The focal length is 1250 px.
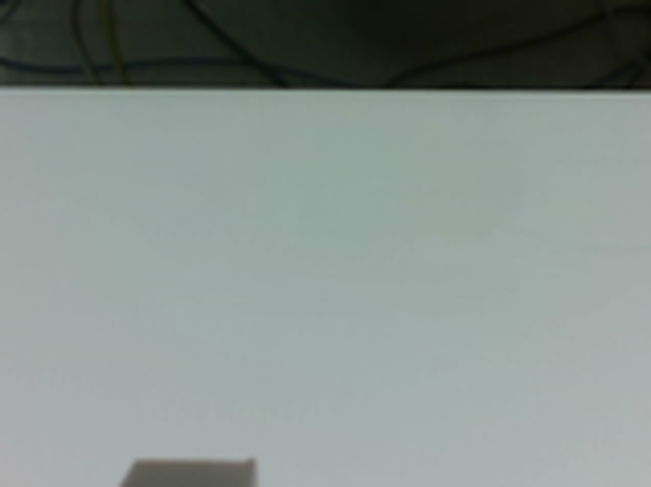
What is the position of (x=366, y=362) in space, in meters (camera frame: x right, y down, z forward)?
(0.014, 0.042, 0.444)

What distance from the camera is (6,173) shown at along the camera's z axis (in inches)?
17.04

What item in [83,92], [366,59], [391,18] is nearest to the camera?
[83,92]

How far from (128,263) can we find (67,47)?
37.52 inches

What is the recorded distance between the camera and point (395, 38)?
1297 mm

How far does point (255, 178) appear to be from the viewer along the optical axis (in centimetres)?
43.4

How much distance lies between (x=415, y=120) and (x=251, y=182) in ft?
0.20

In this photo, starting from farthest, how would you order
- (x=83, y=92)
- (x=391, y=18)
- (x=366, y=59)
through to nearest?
1. (x=366, y=59)
2. (x=391, y=18)
3. (x=83, y=92)

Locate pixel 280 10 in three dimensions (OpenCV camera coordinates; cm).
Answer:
(-4.8, -25.0, 133.2)

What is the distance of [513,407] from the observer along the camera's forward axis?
447mm

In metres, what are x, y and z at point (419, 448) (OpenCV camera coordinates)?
(0.033, 0.072, 0.449)

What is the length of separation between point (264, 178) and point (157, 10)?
3.102 ft

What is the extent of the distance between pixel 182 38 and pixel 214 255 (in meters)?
0.93

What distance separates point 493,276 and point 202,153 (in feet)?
0.36

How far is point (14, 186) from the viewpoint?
1.421ft

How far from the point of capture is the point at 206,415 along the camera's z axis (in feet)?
1.46

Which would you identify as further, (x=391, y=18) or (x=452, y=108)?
(x=391, y=18)

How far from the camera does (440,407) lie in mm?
447

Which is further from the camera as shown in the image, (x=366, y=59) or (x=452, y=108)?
(x=366, y=59)

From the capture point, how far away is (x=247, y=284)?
17.27 inches

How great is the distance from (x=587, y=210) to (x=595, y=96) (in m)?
0.04

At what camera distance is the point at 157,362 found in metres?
0.44

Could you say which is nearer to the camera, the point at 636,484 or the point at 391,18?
the point at 636,484
